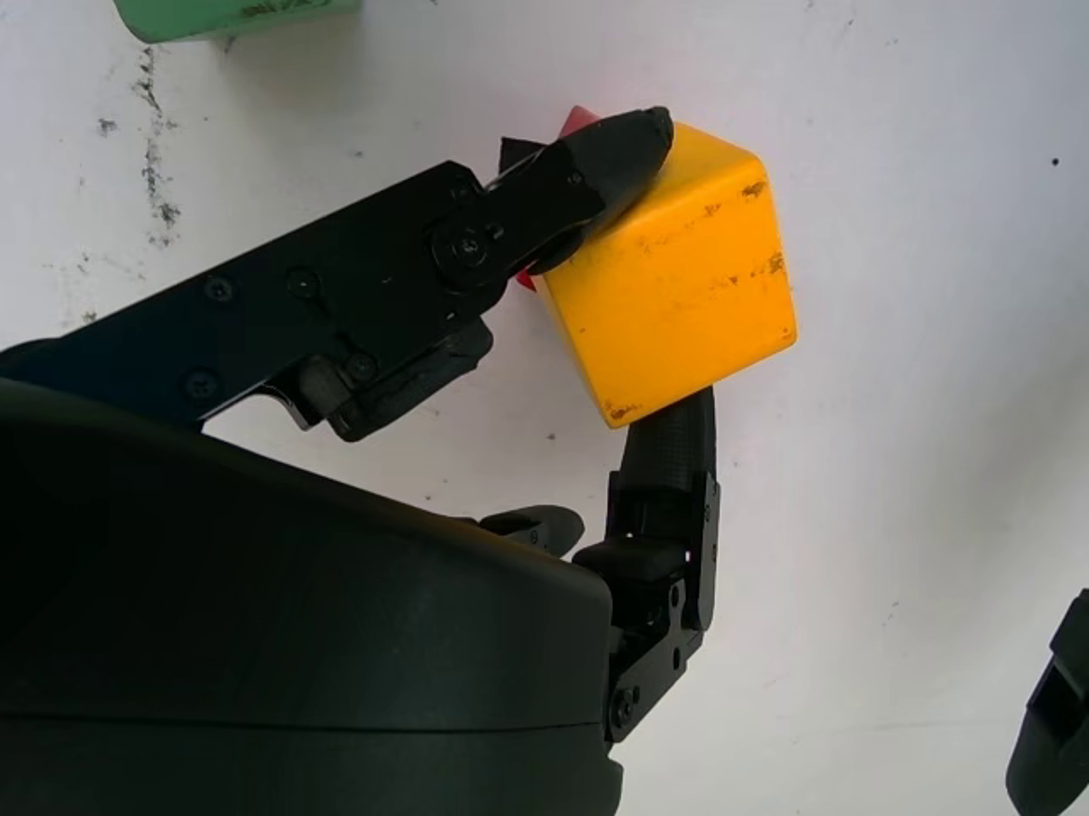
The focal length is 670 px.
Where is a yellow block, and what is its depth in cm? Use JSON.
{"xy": [671, 301], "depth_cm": 14.1}
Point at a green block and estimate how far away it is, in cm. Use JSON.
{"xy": [201, 26], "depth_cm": 14.7}
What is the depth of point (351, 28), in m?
0.191
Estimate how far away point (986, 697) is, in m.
0.414
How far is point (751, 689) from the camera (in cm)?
37.3
